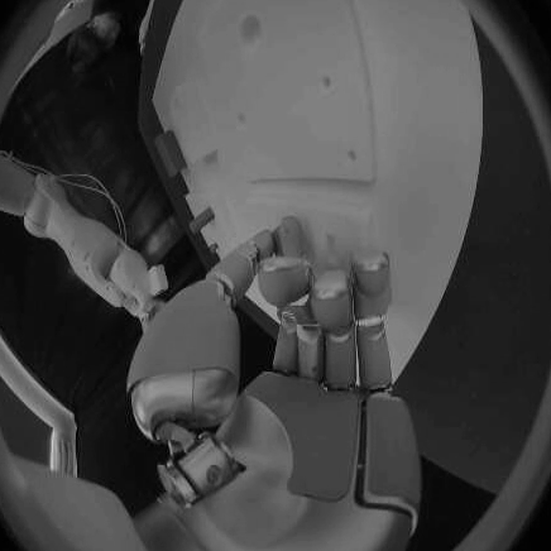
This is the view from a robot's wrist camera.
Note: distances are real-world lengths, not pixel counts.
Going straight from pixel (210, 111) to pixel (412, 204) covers 7 inches.
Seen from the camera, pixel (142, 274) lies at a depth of 11 inches.
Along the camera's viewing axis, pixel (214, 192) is 8 inches out.
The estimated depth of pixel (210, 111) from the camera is 5 inches.
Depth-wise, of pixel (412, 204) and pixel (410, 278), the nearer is pixel (412, 204).
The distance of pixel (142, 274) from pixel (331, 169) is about 15 inches.
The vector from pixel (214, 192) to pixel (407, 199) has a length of 8 inches.
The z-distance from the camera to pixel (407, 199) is 3 inches.
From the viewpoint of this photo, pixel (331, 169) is 3 inches away.
